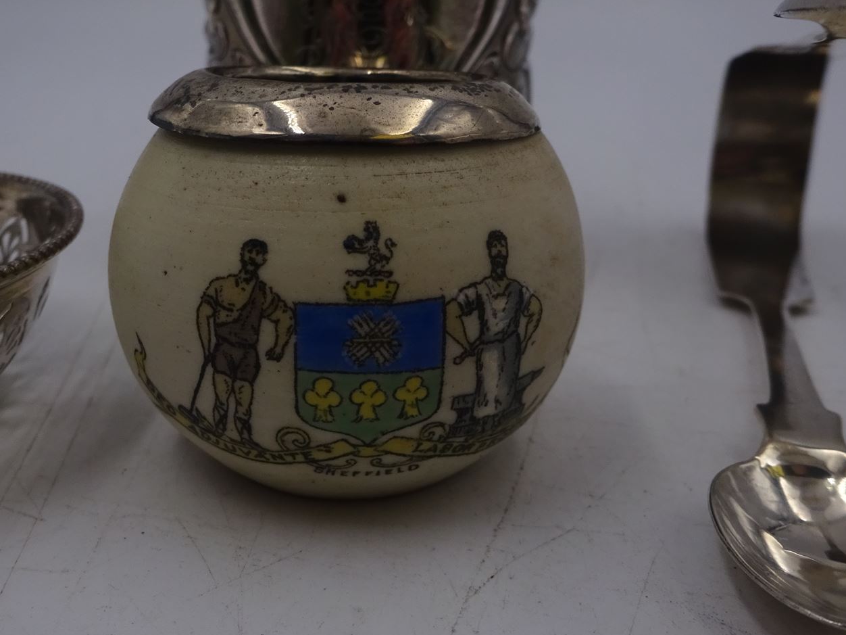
Estimate how far from the lens the ceramic crested ware jar at column 346, row 272 is. -> Close to 5.8in.
Not the length, the width: how wide is the ceramic crested ware jar at column 346, row 272? -> Something like 2.5in.
